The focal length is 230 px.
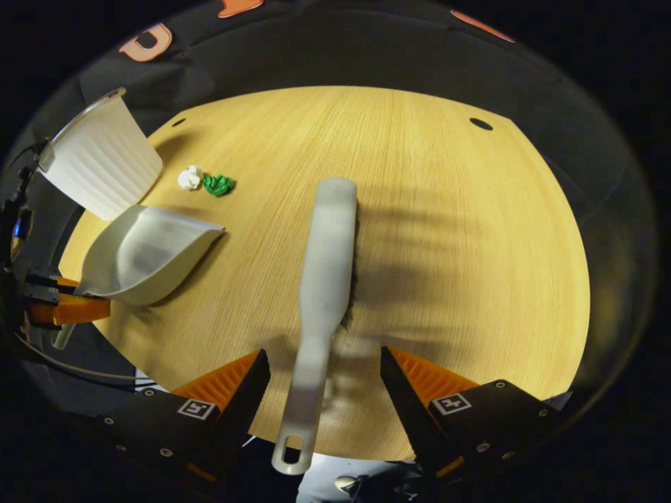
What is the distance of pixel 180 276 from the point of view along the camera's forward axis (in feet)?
0.62

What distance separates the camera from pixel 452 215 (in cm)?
21.8

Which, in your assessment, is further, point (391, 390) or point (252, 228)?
point (252, 228)

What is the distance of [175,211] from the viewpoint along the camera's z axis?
25.4cm

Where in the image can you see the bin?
[103, 168]

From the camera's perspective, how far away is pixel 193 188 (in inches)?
10.44

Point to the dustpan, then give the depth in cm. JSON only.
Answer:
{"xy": [148, 255], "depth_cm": 22.4}

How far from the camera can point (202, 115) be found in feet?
1.28

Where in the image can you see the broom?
(323, 279)

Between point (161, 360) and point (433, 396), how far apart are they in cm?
26.4

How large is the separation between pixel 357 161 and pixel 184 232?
244 mm

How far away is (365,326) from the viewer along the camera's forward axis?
178mm

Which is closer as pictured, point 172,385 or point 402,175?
point 172,385

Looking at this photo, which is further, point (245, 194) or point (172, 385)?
point (245, 194)

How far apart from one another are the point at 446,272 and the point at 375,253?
7.2 cm

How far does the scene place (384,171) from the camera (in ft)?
0.83

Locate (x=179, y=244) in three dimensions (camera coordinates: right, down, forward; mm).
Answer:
(-192, -11, 227)

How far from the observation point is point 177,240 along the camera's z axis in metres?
0.23

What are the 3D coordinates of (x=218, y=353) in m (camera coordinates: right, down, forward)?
(-0.110, 0.110, 0.170)

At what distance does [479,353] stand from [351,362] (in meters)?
0.12
